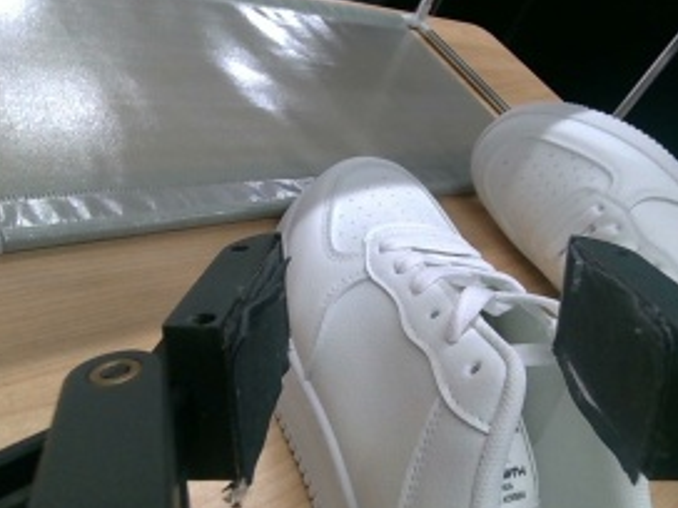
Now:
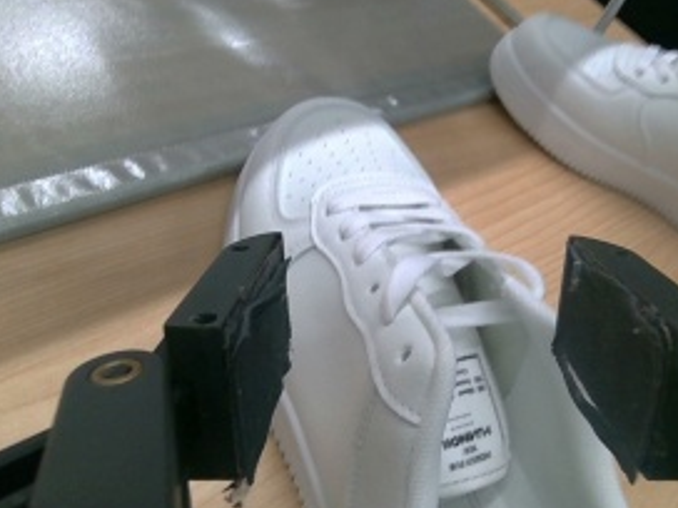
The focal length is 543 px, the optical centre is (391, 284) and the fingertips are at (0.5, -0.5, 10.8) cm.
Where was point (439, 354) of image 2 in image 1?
[511, 369]
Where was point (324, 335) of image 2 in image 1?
[379, 357]
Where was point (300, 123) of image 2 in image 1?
[349, 174]
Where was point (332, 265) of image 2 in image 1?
[388, 294]
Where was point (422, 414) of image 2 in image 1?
[493, 423]
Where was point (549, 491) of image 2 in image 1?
out of view
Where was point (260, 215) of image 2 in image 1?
[311, 248]
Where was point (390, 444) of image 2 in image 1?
[455, 453]
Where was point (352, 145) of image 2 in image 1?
[397, 199]
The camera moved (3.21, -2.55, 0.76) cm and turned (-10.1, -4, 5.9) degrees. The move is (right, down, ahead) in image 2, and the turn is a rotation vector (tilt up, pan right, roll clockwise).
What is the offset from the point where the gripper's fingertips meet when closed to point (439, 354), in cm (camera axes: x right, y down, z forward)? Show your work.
Same point in image 1: (511, 369)
Lens distortion: small
Without the rotation = (511, 369) rotated by (10.1, 4, -5.9) degrees = (553, 259)
Shift in x = 553 - 439 = 114 px
Pixels from centre = 553 - 391 = 162 px
Depth = (focal length * move right - pixels from centre * move ahead) / shift = (543 * 3.21 - 162 * 0.76) / 114 = (1743.03 - 123.12) / 114 = 1619.91 / 114 = 14.2 cm
Right of the camera = (x - centre x) * depth / focal length = (439 - 391) * 14.2 / 543 = 1.3 cm
Down from the camera = (y - centre y) * depth / focal length = (354 - 284) * 14.2 / 543 = 1.8 cm
Offset = (right, down, depth) - fingertips = (1.3, 1.8, 14.2) - (0.5, -0.5, 10.8) = (0.8, 2.3, 3.4) cm
If I closed now, would that point be between the fingertips? no
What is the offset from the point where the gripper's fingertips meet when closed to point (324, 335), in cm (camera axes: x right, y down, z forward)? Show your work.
Same point in image 1: (379, 357)
Lens distortion: small
Without the rotation = (379, 357) rotated by (10.1, 4, -5.9) degrees = (420, 260)
Shift in x = 420 - 324 = 96 px
Pixels from centre = 420 - 391 = 29 px
Depth = (focal length * move right - pixels from centre * move ahead) / shift = (543 * 3.21 - 29 * 0.76) / 96 = (1743.03 - 22.04) / 96 = 1720.99 / 96 = 17.9 cm
Right of the camera = (x - centre x) * depth / focal length = (324 - 391) * 17.9 / 543 = -2.2 cm
Down from the camera = (y - centre y) * depth / focal length = (335 - 284) * 17.9 / 543 = 1.7 cm
Offset = (right, down, depth) - fingertips = (-2.2, 1.7, 17.9) - (0.5, -0.5, 10.8) = (-2.7, 2.2, 7.1) cm
If I closed now, would that point be between the fingertips? no
